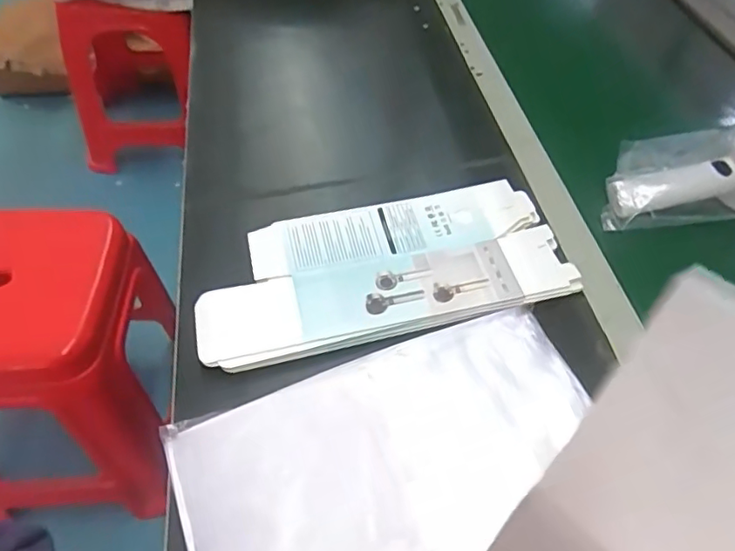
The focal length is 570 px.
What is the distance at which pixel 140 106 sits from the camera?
148.3 centimetres

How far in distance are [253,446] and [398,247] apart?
185 millimetres

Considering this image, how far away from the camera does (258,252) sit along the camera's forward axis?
1.445ft

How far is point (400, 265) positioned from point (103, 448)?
60.3 cm

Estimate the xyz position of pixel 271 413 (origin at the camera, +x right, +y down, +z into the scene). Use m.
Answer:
(-0.060, 0.087, 0.360)

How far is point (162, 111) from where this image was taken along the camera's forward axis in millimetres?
1479

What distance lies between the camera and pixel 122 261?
0.83m

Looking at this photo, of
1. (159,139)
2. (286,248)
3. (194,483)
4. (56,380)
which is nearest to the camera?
(194,483)

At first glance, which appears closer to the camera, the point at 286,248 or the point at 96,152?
the point at 286,248

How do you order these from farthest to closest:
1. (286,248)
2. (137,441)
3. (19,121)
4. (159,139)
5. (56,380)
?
(19,121) > (159,139) > (137,441) > (56,380) > (286,248)

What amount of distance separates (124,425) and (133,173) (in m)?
0.81

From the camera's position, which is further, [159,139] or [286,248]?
[159,139]

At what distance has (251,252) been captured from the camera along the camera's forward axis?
1.446 feet

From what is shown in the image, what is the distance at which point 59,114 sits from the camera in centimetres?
152.9

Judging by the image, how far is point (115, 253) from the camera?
0.82 meters

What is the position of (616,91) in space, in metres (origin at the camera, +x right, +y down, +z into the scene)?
(0.605, -0.448, 1.365)

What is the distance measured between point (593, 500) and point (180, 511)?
0.32 meters

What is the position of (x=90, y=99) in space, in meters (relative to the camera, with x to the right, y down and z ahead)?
(-0.712, -0.452, 1.483)

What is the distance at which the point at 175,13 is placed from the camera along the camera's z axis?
119.8 centimetres

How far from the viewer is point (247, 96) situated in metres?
0.56

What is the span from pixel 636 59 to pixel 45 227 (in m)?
1.33

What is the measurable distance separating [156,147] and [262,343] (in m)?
1.19

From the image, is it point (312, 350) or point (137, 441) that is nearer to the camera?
point (312, 350)
